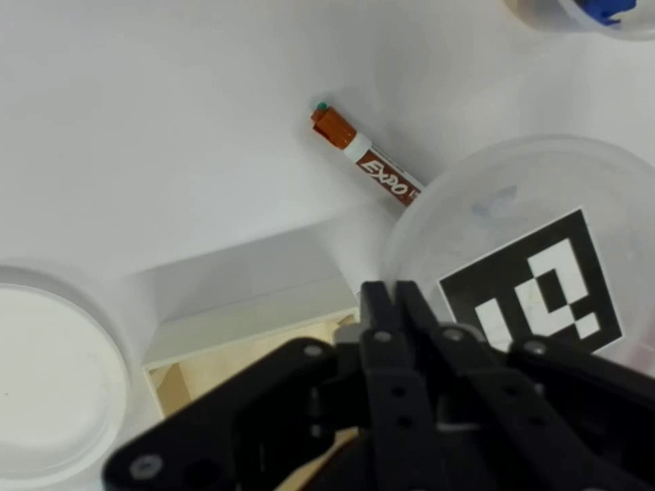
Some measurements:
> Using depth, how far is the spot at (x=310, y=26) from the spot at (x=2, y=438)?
35.3 cm
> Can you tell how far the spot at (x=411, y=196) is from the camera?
32.9 cm
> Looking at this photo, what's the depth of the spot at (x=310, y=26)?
30.8 cm
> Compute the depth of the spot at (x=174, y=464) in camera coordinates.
8.3 cm
